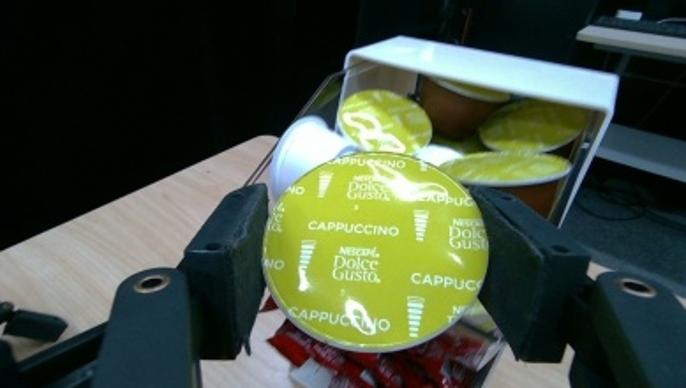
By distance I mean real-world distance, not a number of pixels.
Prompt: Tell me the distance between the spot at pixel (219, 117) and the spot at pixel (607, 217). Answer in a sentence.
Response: I'd say 169.4 centimeters.

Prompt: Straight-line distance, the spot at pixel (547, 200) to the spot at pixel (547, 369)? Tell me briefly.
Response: Somewhere around 26.2 centimeters.

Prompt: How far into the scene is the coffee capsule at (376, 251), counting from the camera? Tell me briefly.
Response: About 9.3 centimeters from the camera.

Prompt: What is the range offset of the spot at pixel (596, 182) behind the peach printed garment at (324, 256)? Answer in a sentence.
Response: I can't see the peach printed garment here.

